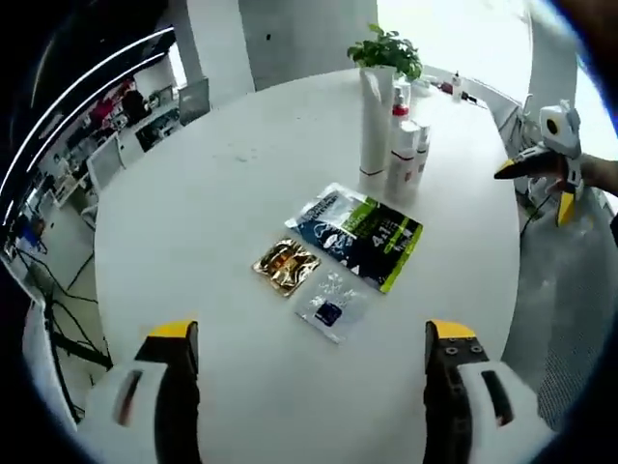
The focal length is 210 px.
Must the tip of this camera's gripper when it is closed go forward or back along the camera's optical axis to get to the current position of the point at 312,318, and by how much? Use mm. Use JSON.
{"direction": "forward", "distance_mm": 78}

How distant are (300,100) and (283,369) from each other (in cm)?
82.2

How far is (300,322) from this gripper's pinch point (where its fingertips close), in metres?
0.089

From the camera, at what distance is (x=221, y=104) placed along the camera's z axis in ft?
6.964

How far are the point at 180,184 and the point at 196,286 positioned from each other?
285 mm

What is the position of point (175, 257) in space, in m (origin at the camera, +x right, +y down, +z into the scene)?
(-0.214, 0.039, 0.264)

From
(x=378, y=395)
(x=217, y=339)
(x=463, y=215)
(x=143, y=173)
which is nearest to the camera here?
(x=378, y=395)

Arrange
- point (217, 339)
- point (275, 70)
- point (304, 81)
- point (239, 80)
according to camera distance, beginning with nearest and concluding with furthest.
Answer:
point (217, 339)
point (304, 81)
point (239, 80)
point (275, 70)

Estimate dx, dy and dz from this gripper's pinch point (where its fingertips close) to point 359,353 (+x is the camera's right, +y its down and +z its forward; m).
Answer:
(0.049, 0.070, 0.051)

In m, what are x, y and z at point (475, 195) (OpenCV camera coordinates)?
(0.311, -0.070, 0.293)

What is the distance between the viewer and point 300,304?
0.213 metres

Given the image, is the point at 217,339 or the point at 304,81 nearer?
the point at 217,339

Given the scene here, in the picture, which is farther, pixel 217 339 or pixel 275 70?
pixel 275 70

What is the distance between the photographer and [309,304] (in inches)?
8.38

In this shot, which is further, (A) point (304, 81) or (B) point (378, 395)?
(A) point (304, 81)

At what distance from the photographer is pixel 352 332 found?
19.0cm

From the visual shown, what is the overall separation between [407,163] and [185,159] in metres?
0.551

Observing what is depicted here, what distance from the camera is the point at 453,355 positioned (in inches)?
2.49

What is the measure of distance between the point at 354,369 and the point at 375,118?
0.283 meters

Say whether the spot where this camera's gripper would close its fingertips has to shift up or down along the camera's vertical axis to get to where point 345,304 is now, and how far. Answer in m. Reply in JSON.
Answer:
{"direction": "down", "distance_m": 0.027}

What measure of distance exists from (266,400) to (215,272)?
17.1 centimetres

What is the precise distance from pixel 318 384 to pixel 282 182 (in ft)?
0.997

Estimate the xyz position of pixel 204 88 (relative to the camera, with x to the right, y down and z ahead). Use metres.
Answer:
(-1.025, -1.357, 1.360)

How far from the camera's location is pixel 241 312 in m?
0.210

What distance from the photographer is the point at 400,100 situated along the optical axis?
22.3 centimetres

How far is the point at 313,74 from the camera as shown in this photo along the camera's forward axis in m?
2.266

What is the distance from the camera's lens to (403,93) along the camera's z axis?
21.8 centimetres
